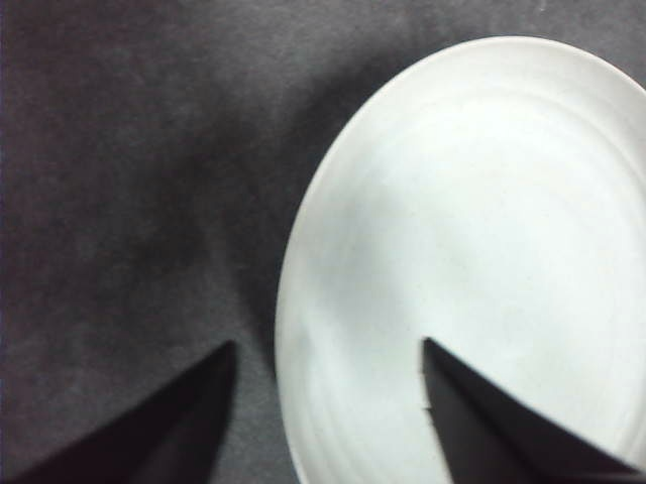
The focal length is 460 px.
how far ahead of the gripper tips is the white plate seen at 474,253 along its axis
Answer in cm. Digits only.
7.1
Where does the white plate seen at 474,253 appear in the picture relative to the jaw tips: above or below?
above
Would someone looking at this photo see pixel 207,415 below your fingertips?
yes
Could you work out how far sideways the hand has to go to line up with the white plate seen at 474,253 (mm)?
59 right
